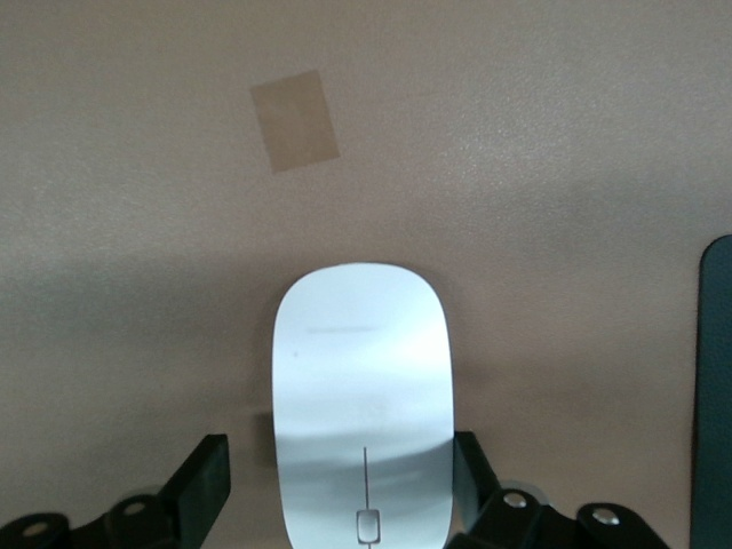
- How far from the tips of my gripper is the mouse @ [363, 378]?
- approximately 43 mm
